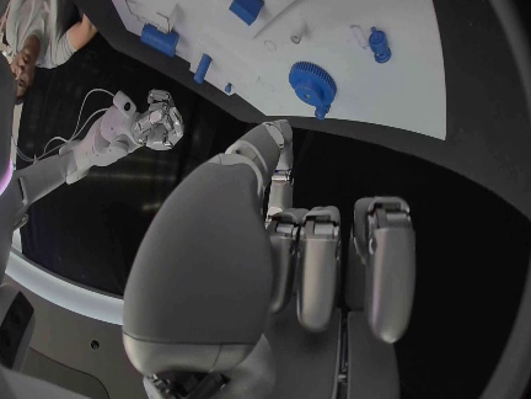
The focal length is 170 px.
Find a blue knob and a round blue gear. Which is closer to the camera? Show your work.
Blue knob: pixel (377, 38), depth ≈ 7.4 cm
Round blue gear: pixel (310, 81), depth ≈ 16.4 cm
Depths: 7.4 < 16.4
Answer: blue knob
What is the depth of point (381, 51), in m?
0.075
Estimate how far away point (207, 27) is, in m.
0.173
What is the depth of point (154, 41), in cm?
19.8
